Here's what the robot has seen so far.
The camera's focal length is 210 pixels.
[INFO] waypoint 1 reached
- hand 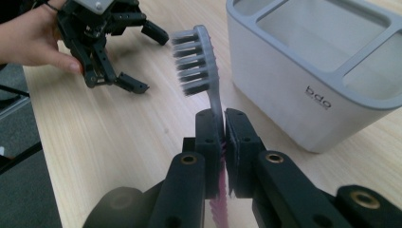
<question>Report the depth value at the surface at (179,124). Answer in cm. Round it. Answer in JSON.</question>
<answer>{"estimate_cm": 26}</answer>
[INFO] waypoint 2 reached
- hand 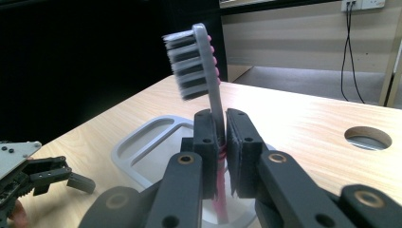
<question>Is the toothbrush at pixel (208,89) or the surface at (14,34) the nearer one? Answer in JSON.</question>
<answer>{"estimate": "toothbrush at pixel (208,89)"}</answer>
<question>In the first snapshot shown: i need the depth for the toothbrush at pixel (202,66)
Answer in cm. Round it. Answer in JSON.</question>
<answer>{"estimate_cm": 9}</answer>
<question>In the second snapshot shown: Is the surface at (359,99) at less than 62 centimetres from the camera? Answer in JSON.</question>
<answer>{"estimate": false}</answer>
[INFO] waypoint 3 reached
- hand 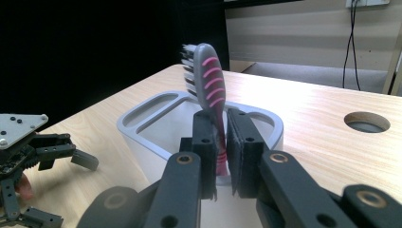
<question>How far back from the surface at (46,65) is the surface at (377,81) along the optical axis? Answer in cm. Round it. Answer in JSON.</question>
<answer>{"estimate_cm": 30}</answer>
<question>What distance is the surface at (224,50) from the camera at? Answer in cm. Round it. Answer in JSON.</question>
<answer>{"estimate_cm": 139}</answer>
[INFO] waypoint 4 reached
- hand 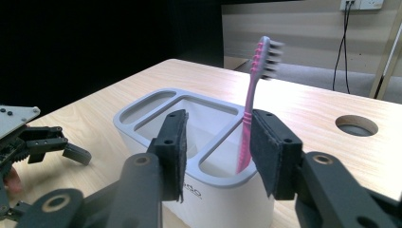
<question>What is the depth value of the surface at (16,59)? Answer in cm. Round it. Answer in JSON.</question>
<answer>{"estimate_cm": 100}</answer>
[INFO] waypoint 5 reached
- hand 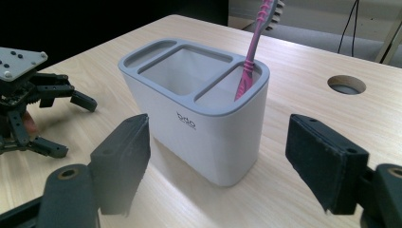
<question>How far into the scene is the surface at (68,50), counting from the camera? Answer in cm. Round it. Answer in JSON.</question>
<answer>{"estimate_cm": 118}</answer>
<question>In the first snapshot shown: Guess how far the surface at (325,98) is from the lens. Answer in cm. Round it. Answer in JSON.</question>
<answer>{"estimate_cm": 14}</answer>
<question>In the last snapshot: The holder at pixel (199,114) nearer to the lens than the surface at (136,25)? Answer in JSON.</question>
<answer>{"estimate": true}</answer>
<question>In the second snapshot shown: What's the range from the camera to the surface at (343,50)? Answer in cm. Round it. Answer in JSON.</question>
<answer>{"estimate_cm": 124}</answer>
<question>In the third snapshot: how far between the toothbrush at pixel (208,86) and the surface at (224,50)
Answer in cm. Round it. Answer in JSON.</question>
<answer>{"estimate_cm": 137}</answer>
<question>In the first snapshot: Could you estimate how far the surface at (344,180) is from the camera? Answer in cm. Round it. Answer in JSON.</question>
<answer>{"estimate_cm": 20}</answer>
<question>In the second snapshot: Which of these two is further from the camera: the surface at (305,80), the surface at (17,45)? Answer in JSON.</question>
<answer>{"estimate": "surface at (305,80)"}</answer>
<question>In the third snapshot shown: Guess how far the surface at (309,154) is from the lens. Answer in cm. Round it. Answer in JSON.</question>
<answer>{"estimate_cm": 26}</answer>
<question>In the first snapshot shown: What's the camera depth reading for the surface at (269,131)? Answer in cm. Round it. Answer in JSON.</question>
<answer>{"estimate_cm": 24}</answer>
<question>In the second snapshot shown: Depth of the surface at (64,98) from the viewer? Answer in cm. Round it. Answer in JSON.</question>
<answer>{"estimate_cm": 116}</answer>
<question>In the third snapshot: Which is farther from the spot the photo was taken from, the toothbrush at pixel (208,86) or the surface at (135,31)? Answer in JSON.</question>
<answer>{"estimate": "surface at (135,31)"}</answer>
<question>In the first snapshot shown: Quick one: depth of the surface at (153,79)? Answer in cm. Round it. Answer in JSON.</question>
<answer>{"estimate_cm": 30}</answer>
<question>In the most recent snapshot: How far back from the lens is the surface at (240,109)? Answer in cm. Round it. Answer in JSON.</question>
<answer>{"estimate_cm": 14}</answer>
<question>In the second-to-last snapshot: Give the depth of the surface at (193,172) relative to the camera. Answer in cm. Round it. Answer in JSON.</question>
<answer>{"estimate_cm": 13}</answer>
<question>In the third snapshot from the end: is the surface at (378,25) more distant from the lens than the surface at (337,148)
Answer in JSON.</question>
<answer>{"estimate": true}</answer>
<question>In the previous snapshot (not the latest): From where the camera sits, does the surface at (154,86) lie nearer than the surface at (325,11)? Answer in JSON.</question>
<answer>{"estimate": true}</answer>
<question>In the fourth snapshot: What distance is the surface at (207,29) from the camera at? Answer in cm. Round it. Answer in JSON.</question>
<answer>{"estimate_cm": 131}</answer>
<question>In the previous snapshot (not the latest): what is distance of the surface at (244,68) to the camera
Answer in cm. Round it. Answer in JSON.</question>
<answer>{"estimate_cm": 218}</answer>
